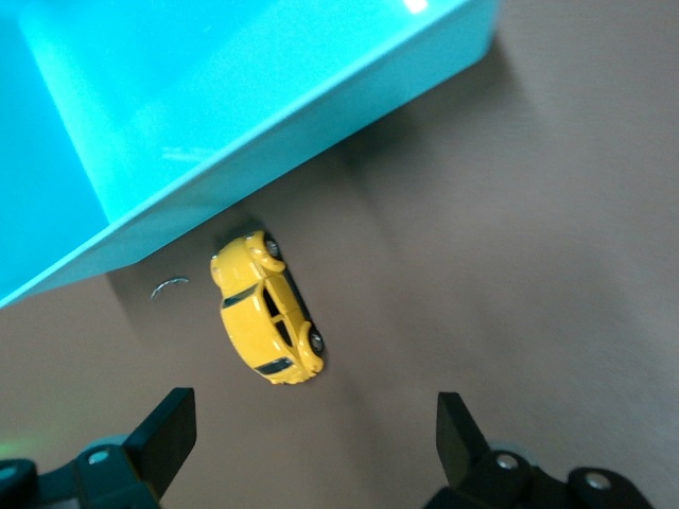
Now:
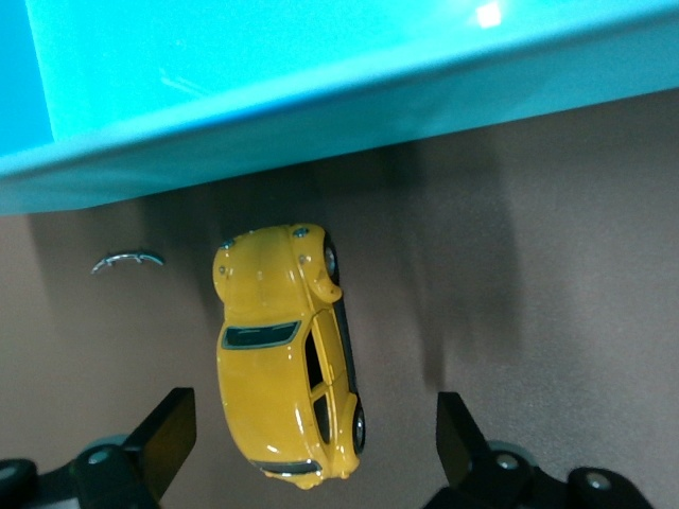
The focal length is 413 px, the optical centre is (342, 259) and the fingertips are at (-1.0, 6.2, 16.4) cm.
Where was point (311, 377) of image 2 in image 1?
[271, 312]
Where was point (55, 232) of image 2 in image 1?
[125, 280]
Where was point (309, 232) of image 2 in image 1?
[254, 235]
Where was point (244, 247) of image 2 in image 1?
[223, 254]
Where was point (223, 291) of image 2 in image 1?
[218, 280]
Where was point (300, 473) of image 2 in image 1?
[284, 369]
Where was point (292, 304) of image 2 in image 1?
[252, 276]
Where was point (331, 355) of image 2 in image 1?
[283, 299]
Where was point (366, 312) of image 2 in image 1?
[306, 272]
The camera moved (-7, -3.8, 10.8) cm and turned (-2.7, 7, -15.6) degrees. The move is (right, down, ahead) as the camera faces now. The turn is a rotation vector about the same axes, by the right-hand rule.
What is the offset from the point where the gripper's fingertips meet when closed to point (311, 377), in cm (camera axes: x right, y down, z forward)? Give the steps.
Match in image 1: (271, 312)
Lens distortion: small
Corrected for the turn = (271, 312) rotated by (2.7, -7, 15.6) degrees = (209, 265)
Parallax in y = 265 - 377 = -112 px
Pixels from centre = 265 - 259 = 6 px
Depth = (focal length * move down - pixels from centre * move ahead) / parallax = (413 * (-3.8) - 6 * 10.8) / (-112) = (-1569.4 - 64.8) / (-112) = -1634.2 / (-112) = 14.6 cm
Right of the camera = (x - centre x) * depth / focal length = (311 - 342) * 14.6 / 413 = -1.1 cm
Down from the camera = (y - centre y) * depth / focal length = (377 - 259) * 14.6 / 413 = 4.2 cm
From the fingertips = (right, down, depth) - fingertips = (-1.1, 4.2, 14.6) - (-1.0, 6.2, 16.4) = (-0.1, -2.0, -1.8) cm
Would closing now pinch that exact spot? no
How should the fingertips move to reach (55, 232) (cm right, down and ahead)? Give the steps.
Match in image 1: (125, 280)
Lens distortion: small
Corrected for the turn = (125, 280) rotated by (2.7, -7, 15.6) degrees = (61, 191)
Parallax in y = 191 - 232 = -41 px
Pixels from centre = 191 - 259 = -68 px
Depth = (focal length * move down - pixels from centre * move ahead) / parallax = (413 * (-3.8) - (-68) * 10.8) / (-41) = (-1569.4 - (-734.4)) / (-41) = -835 / (-41) = 20.4 cm
Right of the camera ~ -14.4 cm
Down from the camera ~ -1.3 cm
From the fingertips = (right, down, depth) - fingertips = (-14.4, -1.3, 20.4) - (-1.0, 6.2, 16.4) = (-13.4, -7.5, 4.0) cm
Would closing now pinch that exact spot? no
